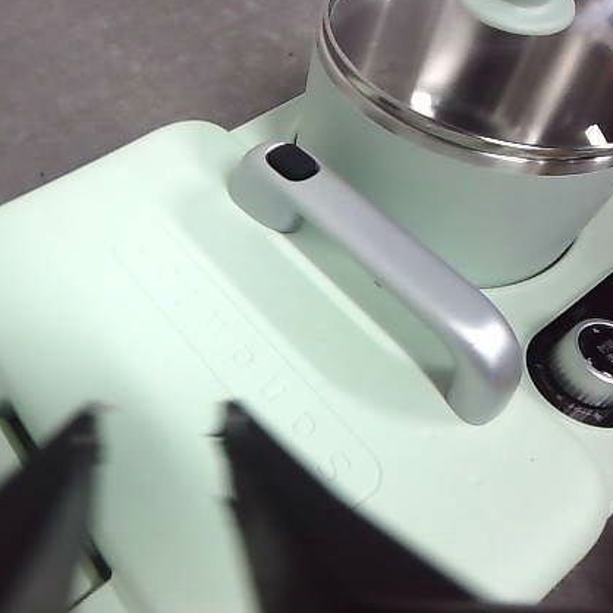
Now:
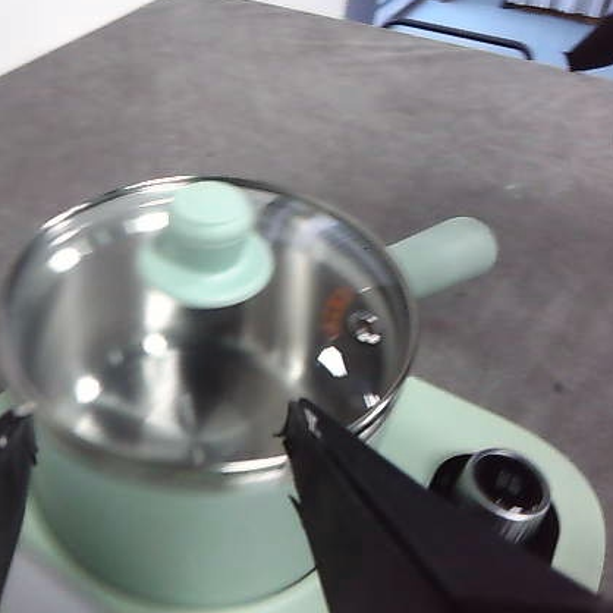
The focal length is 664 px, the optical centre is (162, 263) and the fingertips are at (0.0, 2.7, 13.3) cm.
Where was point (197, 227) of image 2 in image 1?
out of view
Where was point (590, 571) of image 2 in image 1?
out of view
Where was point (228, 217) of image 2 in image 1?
out of view
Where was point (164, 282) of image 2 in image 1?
[479, 6]
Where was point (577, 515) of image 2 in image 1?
out of view
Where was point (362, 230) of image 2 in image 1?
out of view
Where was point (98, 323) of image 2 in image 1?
[387, 58]
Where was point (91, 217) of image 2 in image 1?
out of view
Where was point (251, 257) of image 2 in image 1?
[559, 2]
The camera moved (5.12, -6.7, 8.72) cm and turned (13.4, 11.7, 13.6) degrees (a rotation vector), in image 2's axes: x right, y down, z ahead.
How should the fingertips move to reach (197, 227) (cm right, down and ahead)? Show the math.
Match in image 1: out of view, so can't triangulate
Depth by eye ≈ 22.9 cm
Right of the camera = (x − centre x) × depth / focal length = (197 − 162) × 22.9 / 664 = 1.2 cm
Down from the camera = (y − centre y) × depth / focal length = (227 − 263) × 22.9 / 664 = -1.2 cm
From the fingertips = (right, down, depth) − fingertips = (1.2, -1.2, 22.9) − (0.0, 2.7, 13.3) = (1.2, -3.9, 9.6) cm
Is that point where the fingertips would close? no
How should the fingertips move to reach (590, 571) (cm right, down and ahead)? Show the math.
Match in image 1: out of view, so can't triangulate
Depth by eye ≈ 26.6 cm
Right of the camera = (x − centre x) × depth / focal length = (590 − 162) × 26.6 / 664 = 17.1 cm
Down from the camera = (y − centre y) × depth / focal length = (571 − 263) × 26.6 / 664 = 12.3 cm
From the fingertips = (right, down, depth) − fingertips = (17.1, 12.3, 26.6) − (0.0, 2.7, 13.3) = (17.1, 9.6, 13.3) cm
Is that point where the fingertips would close? no
